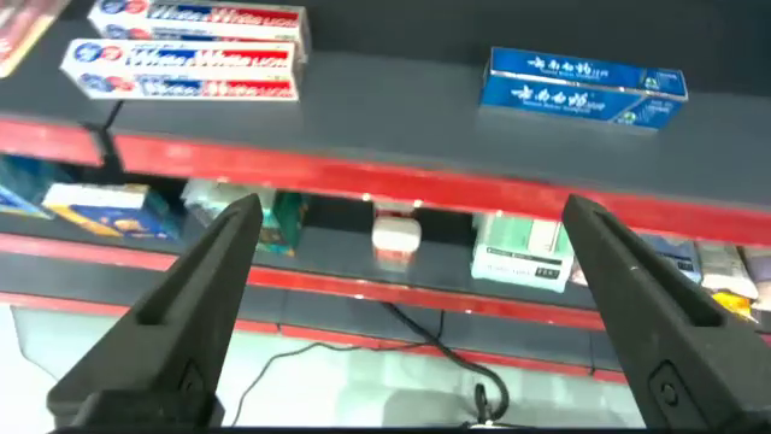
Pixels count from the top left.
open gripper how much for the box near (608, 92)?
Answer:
53 mm, roughly.
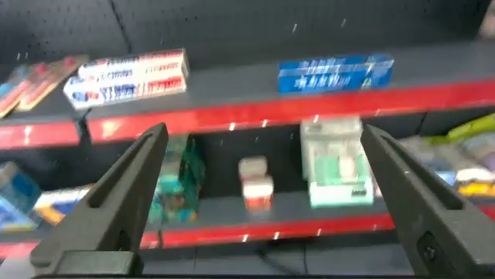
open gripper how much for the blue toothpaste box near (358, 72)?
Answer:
52 mm, roughly.
